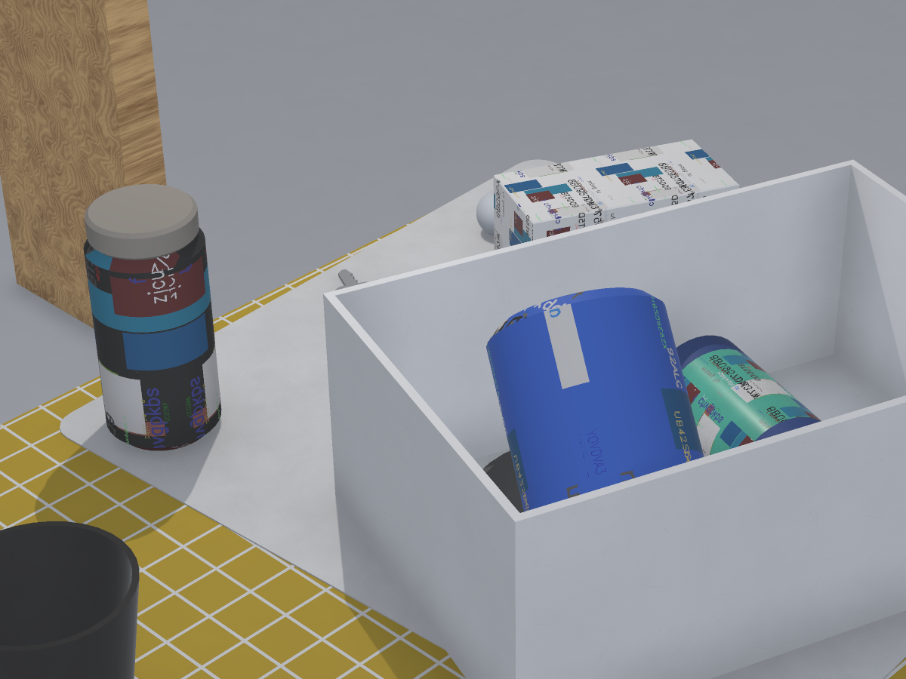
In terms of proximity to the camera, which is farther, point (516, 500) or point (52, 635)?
point (516, 500)

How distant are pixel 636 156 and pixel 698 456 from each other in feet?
1.041

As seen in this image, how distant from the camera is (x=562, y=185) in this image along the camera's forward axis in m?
1.156

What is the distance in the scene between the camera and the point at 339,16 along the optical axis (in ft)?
12.173

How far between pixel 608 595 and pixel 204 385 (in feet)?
0.954

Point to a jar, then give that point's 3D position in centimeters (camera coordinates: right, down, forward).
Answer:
(152,316), at (-14.9, -1.1, 101.7)

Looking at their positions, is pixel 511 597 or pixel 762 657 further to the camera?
pixel 762 657

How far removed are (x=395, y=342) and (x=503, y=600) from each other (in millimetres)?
189

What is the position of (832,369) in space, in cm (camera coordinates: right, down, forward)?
(20.7, 1.6, 111.5)

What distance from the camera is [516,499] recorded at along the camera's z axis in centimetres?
99.3

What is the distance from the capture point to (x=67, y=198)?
2.705m

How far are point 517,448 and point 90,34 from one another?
171.2cm

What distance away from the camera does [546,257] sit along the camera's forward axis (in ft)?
3.306

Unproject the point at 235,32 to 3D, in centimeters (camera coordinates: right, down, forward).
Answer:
(-38.9, -54.8, 365.6)

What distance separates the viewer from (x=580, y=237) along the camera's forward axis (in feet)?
3.316

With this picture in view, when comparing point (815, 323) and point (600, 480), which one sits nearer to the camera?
point (600, 480)

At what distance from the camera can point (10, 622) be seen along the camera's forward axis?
877 millimetres

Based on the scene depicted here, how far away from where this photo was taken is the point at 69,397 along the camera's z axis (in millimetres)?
1113
